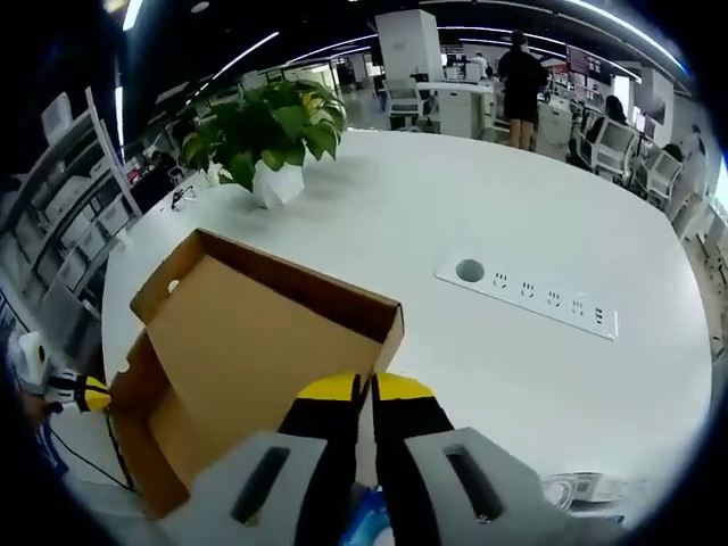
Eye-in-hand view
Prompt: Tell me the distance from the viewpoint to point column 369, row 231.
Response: About 40.0 centimetres

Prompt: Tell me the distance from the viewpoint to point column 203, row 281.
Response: About 24.5 centimetres

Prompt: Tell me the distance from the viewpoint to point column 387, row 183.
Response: About 50.7 centimetres

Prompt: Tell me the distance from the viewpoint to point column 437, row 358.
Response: About 23.5 centimetres

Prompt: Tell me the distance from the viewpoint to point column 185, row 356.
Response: About 17.9 centimetres

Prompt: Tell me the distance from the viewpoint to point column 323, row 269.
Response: About 35.7 centimetres

